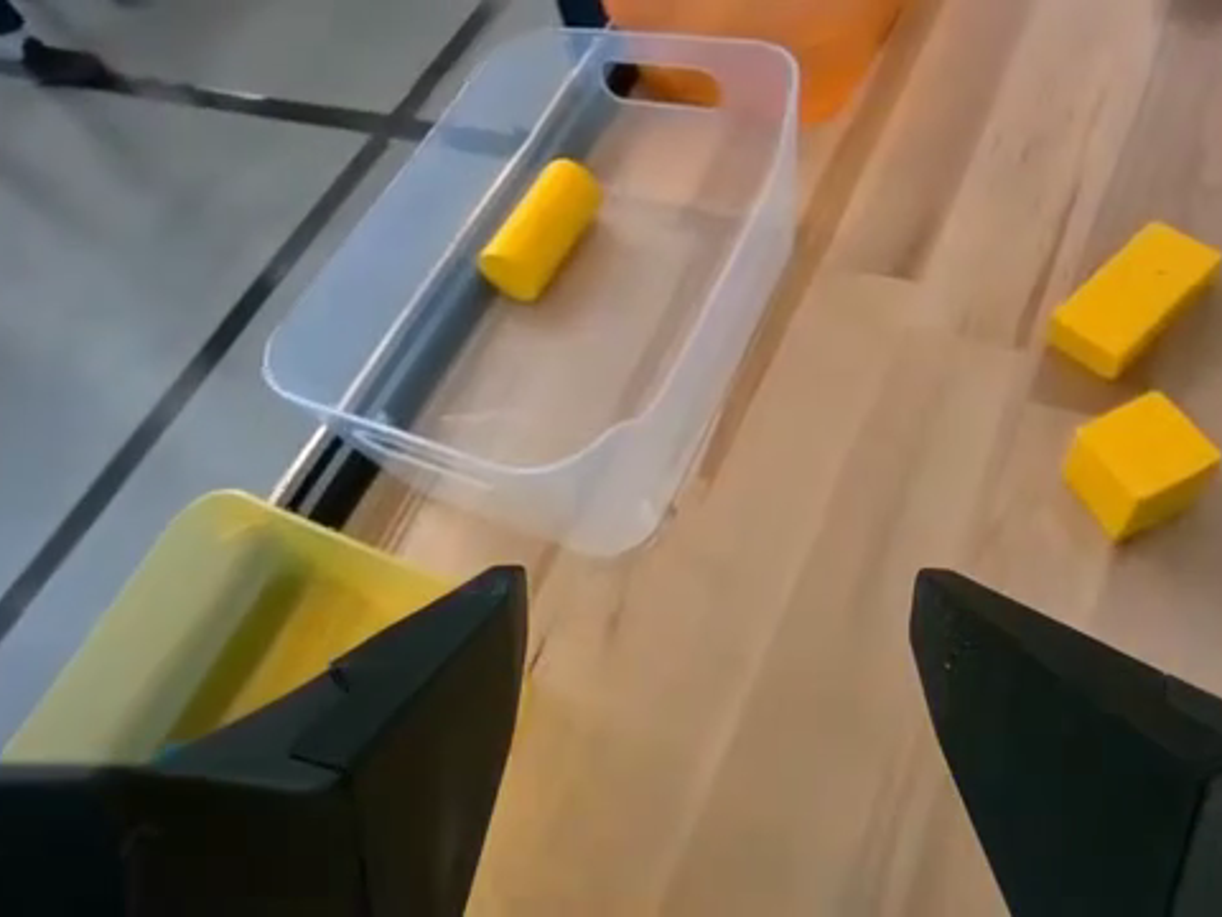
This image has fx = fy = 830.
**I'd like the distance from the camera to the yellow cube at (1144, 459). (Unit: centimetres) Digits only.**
24.8

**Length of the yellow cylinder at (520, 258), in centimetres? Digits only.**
6.8

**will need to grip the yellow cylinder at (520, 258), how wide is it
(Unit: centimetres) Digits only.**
2.9

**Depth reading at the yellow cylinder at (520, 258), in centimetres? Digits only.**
36.3

